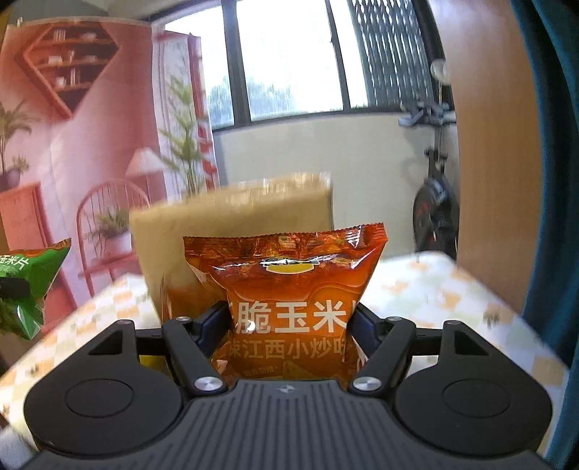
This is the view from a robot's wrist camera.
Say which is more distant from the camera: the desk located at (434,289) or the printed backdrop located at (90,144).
the printed backdrop
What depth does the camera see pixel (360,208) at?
176.5 cm
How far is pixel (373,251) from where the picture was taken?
13.0 cm
